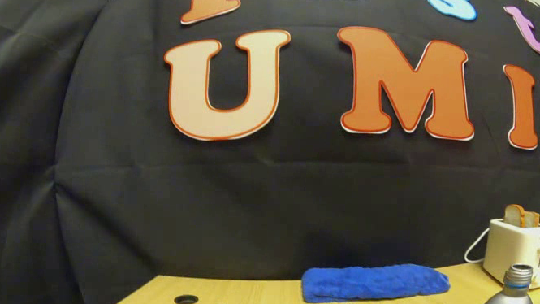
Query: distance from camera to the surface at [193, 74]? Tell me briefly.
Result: The surface at [193, 74] is at a depth of 0.604m.
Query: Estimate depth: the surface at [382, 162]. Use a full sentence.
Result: From the viewpoint of this photo, the surface at [382, 162] is 0.553m away.
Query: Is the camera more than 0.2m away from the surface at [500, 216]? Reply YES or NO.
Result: YES.
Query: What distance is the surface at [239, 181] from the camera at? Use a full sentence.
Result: From the viewpoint of this photo, the surface at [239, 181] is 0.584m away.
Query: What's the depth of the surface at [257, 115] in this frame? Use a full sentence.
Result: The image puts the surface at [257, 115] at a depth of 0.581m.
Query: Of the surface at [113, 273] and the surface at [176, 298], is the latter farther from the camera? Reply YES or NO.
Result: NO.
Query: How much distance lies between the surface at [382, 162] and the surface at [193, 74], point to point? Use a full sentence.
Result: The direct distance between the surface at [382, 162] and the surface at [193, 74] works out to 0.507m.
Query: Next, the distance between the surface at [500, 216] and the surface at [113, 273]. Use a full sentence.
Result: The 3D distance between the surface at [500, 216] and the surface at [113, 273] comes to 1.130m.
